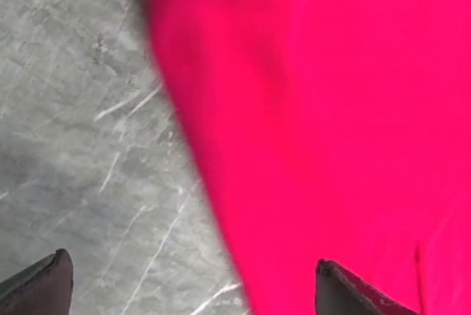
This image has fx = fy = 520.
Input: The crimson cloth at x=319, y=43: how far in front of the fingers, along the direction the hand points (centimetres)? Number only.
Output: 16.4
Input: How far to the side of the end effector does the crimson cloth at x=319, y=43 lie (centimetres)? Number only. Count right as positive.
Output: +6.0
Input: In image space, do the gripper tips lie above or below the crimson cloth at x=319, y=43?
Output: below
